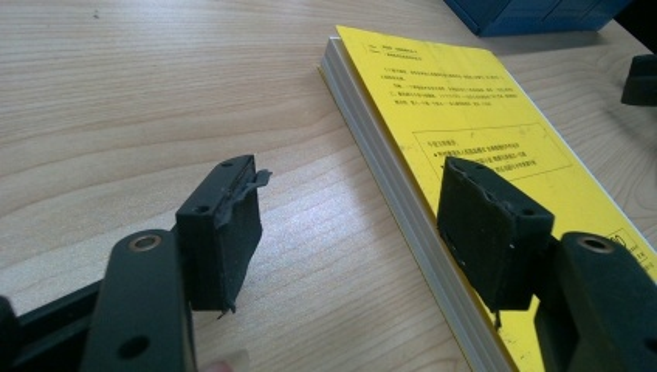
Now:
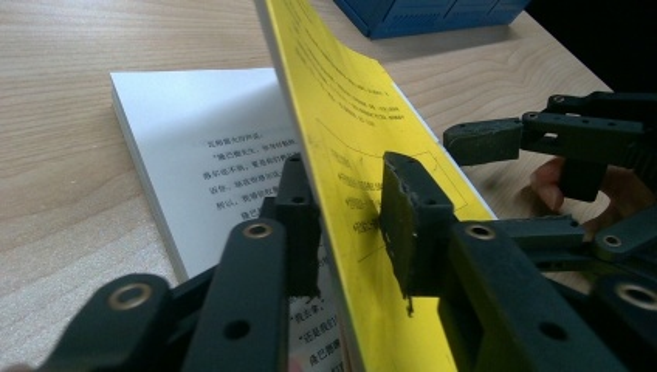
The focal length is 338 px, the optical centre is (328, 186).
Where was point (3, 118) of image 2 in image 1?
[263, 69]
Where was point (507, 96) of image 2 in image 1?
[598, 93]
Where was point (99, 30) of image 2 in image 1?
[300, 17]
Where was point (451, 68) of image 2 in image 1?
[547, 65]
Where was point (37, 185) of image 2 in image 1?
[288, 112]
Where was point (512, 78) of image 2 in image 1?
[601, 78]
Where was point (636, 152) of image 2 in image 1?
out of view
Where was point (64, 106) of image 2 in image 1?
[291, 65]
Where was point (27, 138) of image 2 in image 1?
[277, 83]
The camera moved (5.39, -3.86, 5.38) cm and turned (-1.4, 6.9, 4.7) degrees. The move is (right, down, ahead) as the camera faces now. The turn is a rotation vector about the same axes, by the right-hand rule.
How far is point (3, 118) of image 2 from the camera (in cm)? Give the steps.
Same point in image 1: (263, 69)
Lens distortion: small
With the camera's turn undone = (263, 69) rotated by (1.4, -6.9, -4.7) degrees = (209, 63)
Parallax in x = 209 - 3 = 206 px
Pixels from centre = 209 - 328 = -119 px
Depth = (focal length * move right - pixels from centre * move ahead) / parallax = (338 * 5.39 - (-119) * 5.38) / 206 = (1821.82 - (-640.22)) / 206 = 2462.04 / 206 = 12.0 cm
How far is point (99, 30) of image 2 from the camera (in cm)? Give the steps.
Same point in image 1: (300, 17)
Lens distortion: small
With the camera's turn undone = (300, 17) rotated by (1.4, -6.9, -4.7) degrees = (243, 8)
Parallax in x = 243 - 99 = 144 px
Pixels from centre = 243 - 328 = -85 px
Depth = (focal length * move right - pixels from centre * move ahead) / parallax = (338 * 5.39 - (-85) * 5.38) / 144 = (1821.82 - (-457.3)) / 144 = 2279.12 / 144 = 15.8 cm
